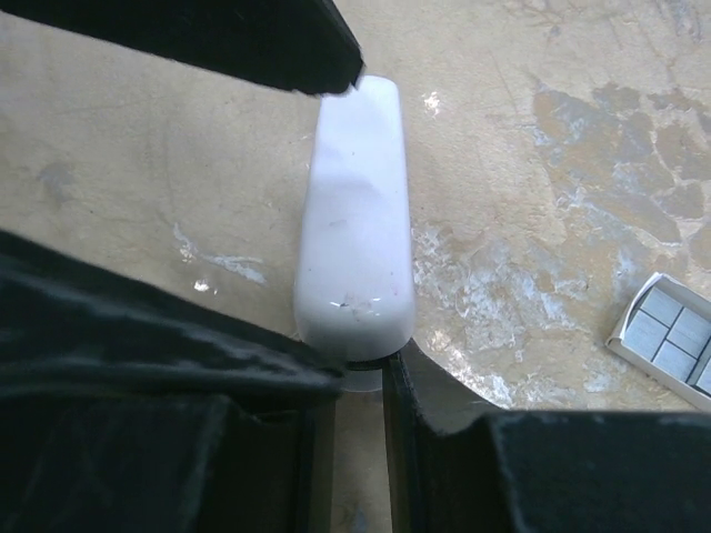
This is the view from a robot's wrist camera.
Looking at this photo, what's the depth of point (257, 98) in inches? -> 7.6 inches.
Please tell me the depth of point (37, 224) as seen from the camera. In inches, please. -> 7.1 inches.
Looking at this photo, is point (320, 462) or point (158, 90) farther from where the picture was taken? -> Point (158, 90).
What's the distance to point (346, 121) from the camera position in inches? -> 5.3 inches.
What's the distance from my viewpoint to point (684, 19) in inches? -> 7.7 inches.
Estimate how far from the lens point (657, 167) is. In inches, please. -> 6.9 inches.
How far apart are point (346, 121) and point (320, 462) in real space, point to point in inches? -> 3.8 inches.
